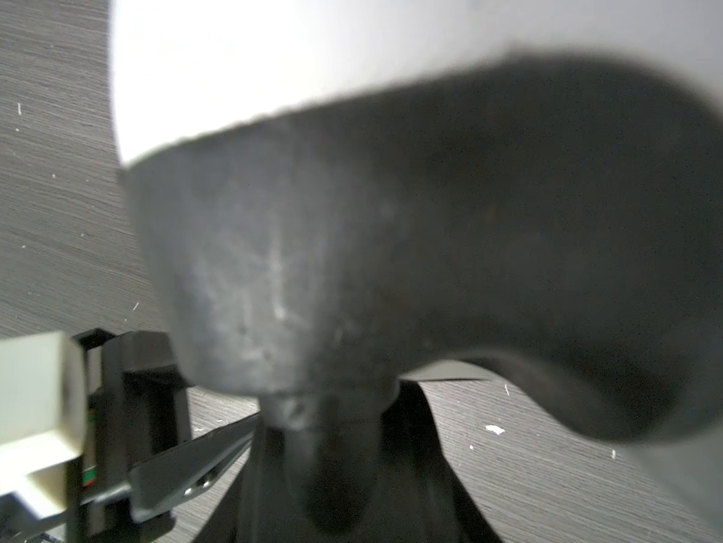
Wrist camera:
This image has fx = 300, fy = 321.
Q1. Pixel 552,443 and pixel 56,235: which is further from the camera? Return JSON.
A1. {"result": "pixel 56,235"}

